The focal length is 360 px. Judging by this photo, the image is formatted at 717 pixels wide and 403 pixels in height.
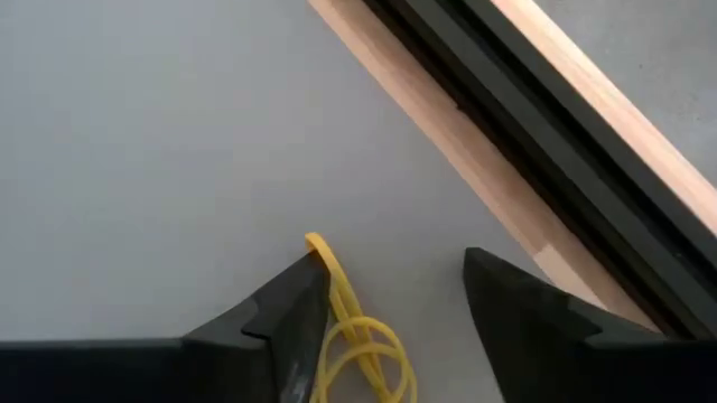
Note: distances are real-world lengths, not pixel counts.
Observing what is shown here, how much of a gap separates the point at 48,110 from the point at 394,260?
0.116 metres

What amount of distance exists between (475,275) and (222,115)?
0.288ft

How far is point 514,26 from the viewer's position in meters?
0.110

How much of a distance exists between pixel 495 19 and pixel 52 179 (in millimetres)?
142

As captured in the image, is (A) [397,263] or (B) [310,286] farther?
(A) [397,263]

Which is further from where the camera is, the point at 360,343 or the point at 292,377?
the point at 360,343

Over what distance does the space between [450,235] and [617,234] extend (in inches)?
1.87

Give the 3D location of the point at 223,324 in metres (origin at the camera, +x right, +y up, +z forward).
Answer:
(-0.024, -0.021, 0.062)

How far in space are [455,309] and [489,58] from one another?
7.5 centimetres

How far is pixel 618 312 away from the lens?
104 mm

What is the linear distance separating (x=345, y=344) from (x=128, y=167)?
0.083 meters

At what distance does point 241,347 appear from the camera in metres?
0.052

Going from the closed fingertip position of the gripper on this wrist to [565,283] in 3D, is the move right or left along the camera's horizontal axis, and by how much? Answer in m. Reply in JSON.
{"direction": "right", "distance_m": 0.047}

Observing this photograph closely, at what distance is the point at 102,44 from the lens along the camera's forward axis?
0.114 metres

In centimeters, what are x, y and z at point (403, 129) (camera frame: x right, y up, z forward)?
(1.2, 2.2, 11.0)

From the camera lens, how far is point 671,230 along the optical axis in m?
0.103

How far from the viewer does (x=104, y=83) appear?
0.370 feet

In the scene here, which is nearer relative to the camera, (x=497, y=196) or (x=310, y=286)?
(x=310, y=286)

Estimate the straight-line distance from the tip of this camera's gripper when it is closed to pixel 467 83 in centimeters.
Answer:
5.9

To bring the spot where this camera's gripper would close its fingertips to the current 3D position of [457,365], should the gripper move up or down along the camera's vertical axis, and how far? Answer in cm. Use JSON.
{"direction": "down", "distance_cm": 2.6}

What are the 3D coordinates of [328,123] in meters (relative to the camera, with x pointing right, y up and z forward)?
(-0.011, 0.024, 0.110)

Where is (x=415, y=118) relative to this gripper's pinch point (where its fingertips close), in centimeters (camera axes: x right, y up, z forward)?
(0.5, 4.5, 0.1)

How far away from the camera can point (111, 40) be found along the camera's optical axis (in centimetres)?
11.5

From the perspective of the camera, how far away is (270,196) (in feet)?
0.353

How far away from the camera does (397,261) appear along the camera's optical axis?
0.105 meters
